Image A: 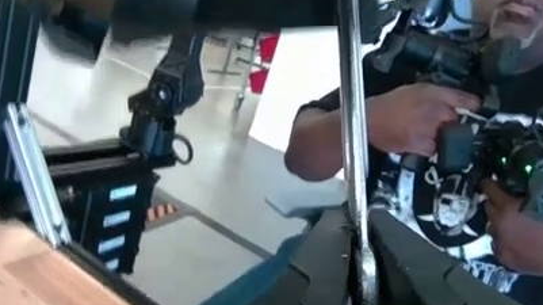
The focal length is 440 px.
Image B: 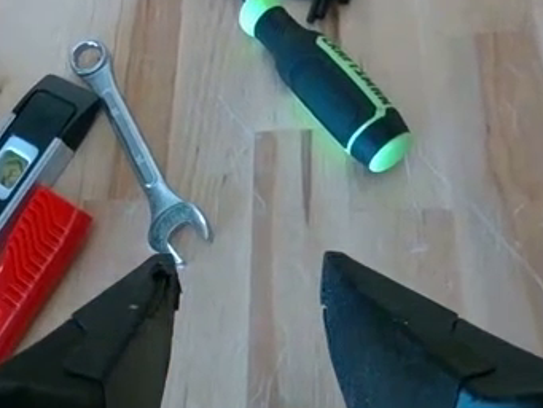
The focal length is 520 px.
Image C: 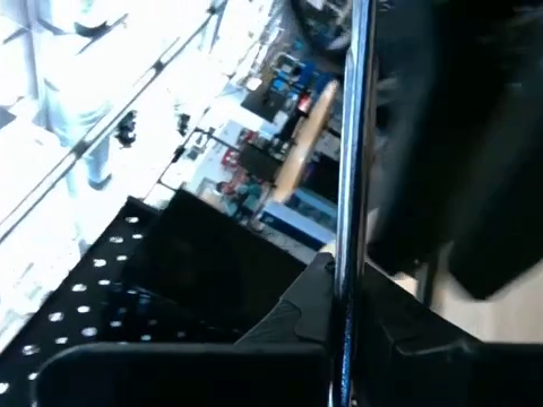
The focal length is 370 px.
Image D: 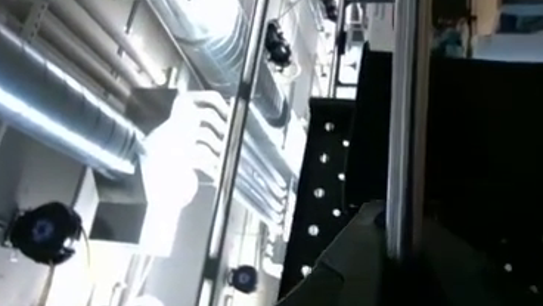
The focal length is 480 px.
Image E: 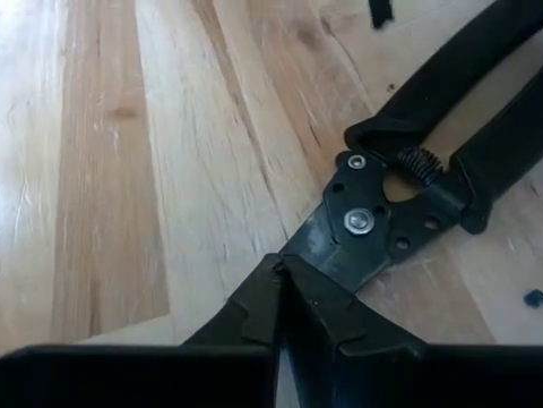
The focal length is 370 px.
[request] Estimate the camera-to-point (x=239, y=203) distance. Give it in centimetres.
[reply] 16.7 centimeters
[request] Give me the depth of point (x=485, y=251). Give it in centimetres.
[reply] 14.7 centimeters
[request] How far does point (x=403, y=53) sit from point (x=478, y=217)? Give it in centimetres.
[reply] 10.6 centimeters
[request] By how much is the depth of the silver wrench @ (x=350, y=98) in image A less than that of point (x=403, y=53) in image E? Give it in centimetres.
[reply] 9.6 centimeters
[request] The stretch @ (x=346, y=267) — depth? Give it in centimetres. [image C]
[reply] 8.1 centimeters
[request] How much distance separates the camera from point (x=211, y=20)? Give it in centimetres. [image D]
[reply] 351.9 centimeters
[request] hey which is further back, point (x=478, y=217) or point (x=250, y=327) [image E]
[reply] point (x=478, y=217)
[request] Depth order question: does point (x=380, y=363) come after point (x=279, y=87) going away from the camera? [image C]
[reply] no
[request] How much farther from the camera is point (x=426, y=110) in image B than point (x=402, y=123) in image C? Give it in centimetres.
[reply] 16.1 centimeters
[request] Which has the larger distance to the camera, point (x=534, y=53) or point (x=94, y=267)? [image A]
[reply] point (x=534, y=53)
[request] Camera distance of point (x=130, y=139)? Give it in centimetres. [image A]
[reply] 70.8 centimeters
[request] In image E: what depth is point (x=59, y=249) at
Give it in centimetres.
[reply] 16.4 centimeters
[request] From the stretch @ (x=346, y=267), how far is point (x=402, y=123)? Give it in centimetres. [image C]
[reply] 3.7 centimeters
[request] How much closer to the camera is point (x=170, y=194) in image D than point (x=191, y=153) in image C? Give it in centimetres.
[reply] 146.2 centimeters
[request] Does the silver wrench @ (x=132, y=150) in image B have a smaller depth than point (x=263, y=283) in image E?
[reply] no
